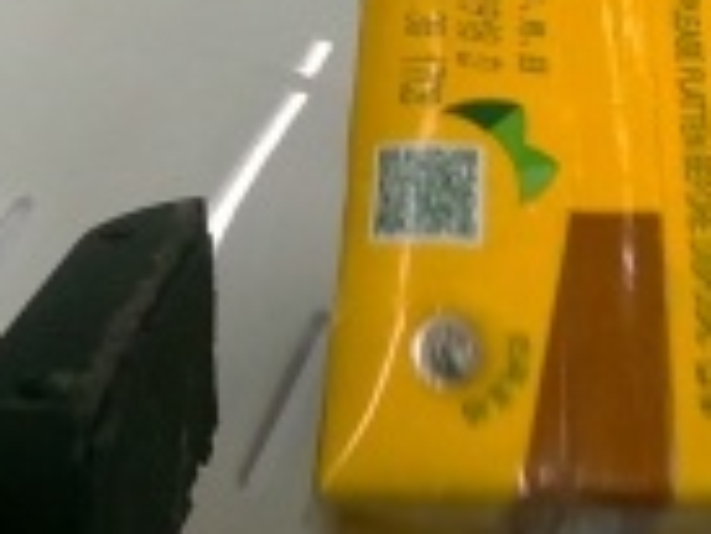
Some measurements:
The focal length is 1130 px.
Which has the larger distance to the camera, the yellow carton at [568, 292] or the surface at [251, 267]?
surface at [251, 267]
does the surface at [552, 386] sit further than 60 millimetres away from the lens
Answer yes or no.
yes
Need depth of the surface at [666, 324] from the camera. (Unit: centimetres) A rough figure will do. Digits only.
9
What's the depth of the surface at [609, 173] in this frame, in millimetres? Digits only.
99
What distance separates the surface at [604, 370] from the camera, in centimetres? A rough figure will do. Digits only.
9
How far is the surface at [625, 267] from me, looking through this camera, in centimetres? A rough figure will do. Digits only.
10
